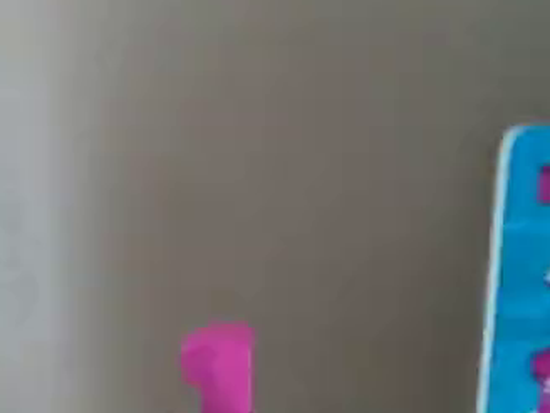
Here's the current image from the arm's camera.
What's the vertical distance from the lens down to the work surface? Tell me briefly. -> It's 0.230 m up.
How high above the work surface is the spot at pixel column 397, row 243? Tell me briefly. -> It's 0.000 m up.
